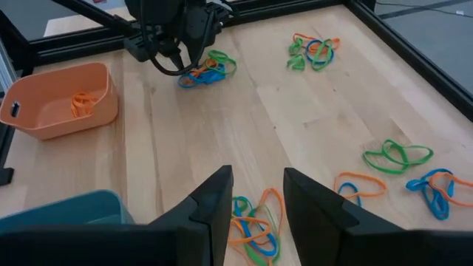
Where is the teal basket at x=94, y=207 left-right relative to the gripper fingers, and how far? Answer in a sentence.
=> The left-right offset of the teal basket at x=94, y=207 with respect to the end effector is 7 inches to the left.
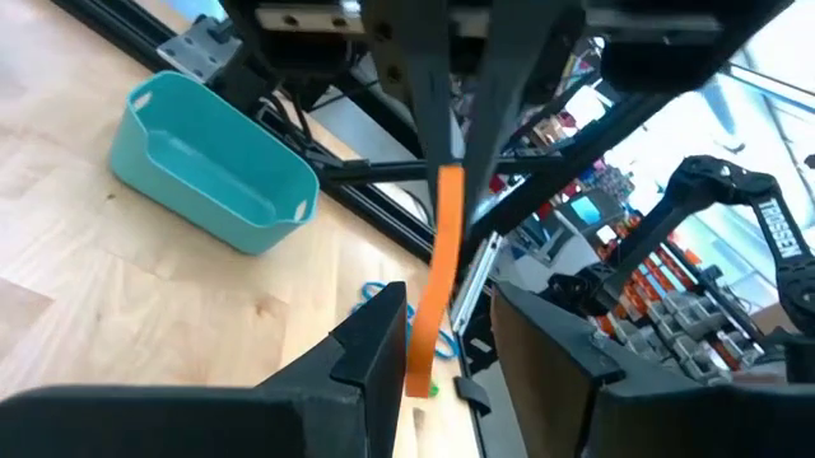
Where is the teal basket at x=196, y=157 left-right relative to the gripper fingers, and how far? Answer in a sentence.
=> The left-right offset of the teal basket at x=196, y=157 with respect to the end effector is 8 inches to the left.
